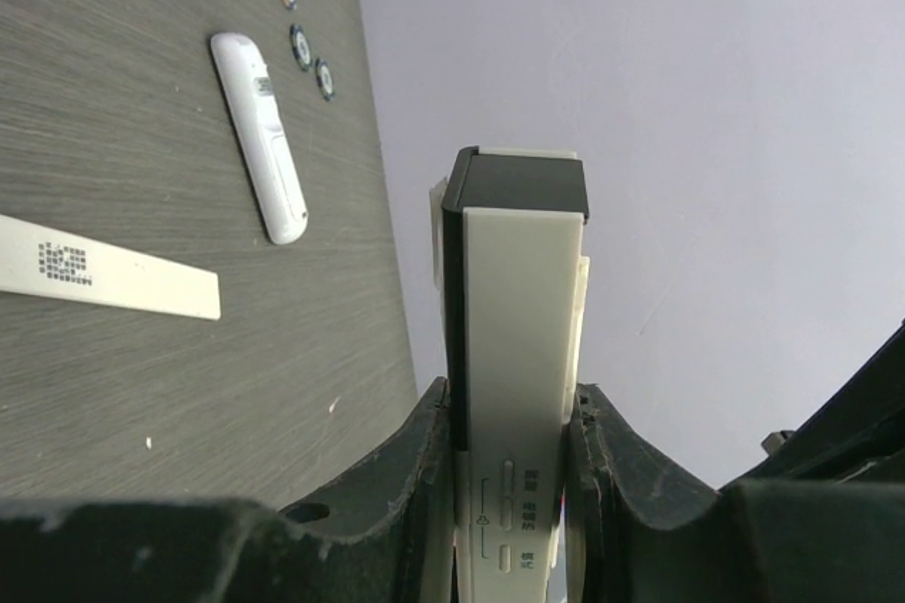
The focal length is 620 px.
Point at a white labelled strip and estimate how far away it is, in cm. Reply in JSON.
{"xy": [39, 260], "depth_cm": 24.2}
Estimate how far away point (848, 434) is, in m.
0.203
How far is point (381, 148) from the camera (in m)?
0.785
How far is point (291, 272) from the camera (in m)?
0.479
